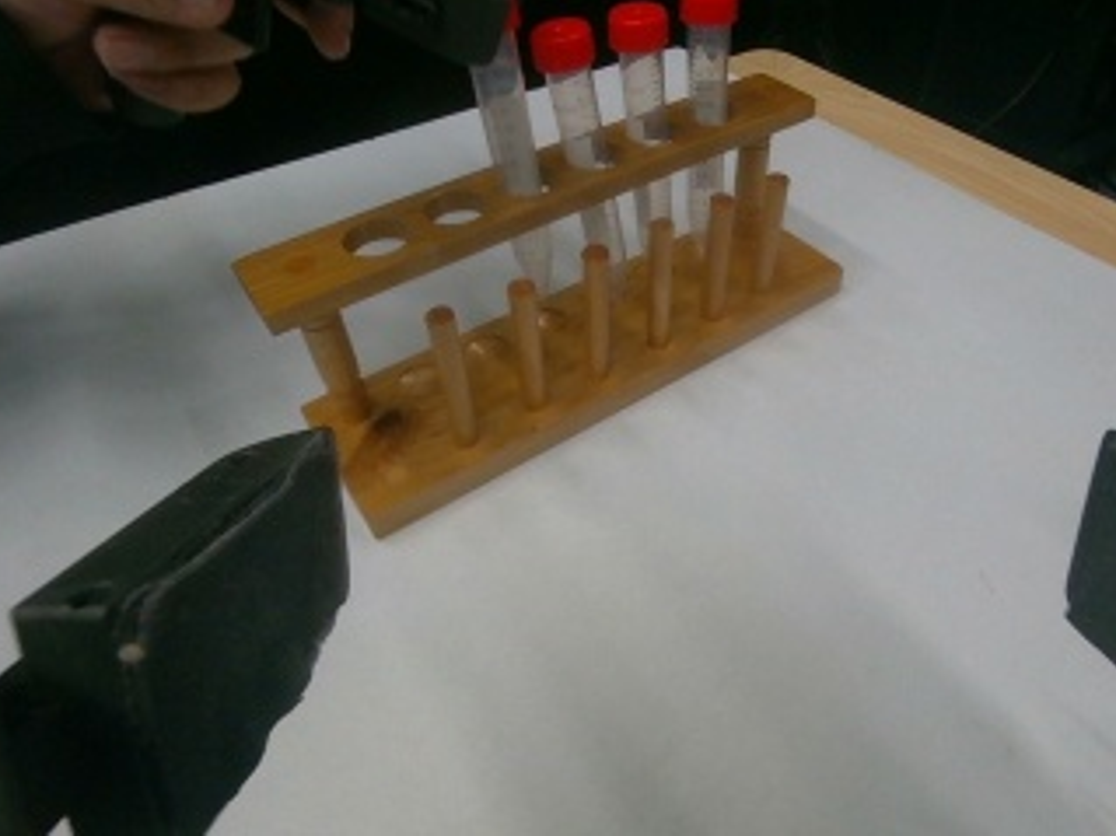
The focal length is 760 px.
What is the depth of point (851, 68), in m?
1.476
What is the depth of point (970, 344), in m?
0.342
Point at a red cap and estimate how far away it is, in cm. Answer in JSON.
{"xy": [627, 43], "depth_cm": 27.0}
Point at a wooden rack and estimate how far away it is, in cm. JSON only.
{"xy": [435, 421], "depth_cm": 29.4}
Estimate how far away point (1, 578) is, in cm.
26.2
